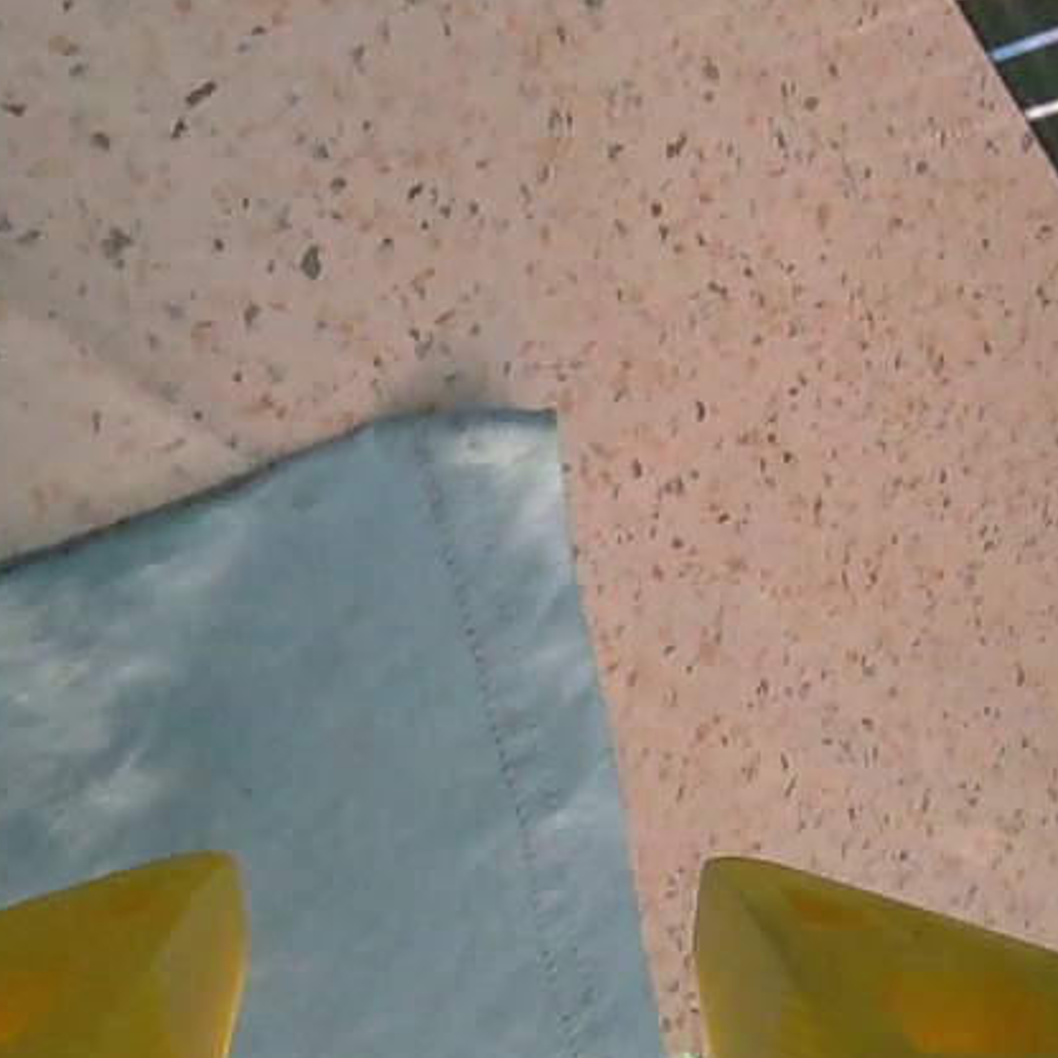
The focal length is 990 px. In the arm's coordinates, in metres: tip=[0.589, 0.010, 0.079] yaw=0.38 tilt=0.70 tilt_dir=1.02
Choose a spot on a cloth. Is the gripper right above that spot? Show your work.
Cloth: pixel (321, 670)
Going straight down, the gripper lands at: (237, 749)
Offset right in the image ≈ 0.013 m
Offset up in the image ≈ 0.010 m
Image right, in the arm's axes = (cos(yaw), sin(yaw)) = (cos(0.38), sin(0.38)) = (0.929, 0.371)
Image up, in the arm's axes = (-sin(yaw), cos(yaw)) = (-0.371, 0.929)
Move = offset right × image right + offset up × image up = 0.013 × (0.929, 0.371) + 0.010 × (-0.371, 0.929) = (0.008, 0.014) m
New position = tip + move = (0.589, 0.010) + (0.008, 0.014) = (0.597, 0.024) m
Length of the move = √(0.008² + 0.014²) = 0.016 m
Lined up (within 0.02 m)? 0.016 < 0.02, so yes
